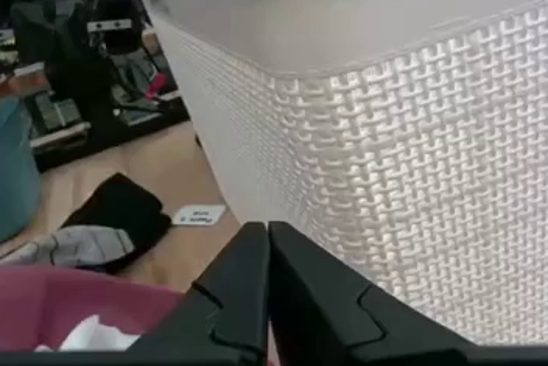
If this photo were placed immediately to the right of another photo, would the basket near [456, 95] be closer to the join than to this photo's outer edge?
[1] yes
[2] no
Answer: [2] no
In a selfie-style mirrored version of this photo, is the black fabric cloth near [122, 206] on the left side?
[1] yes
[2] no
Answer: [2] no
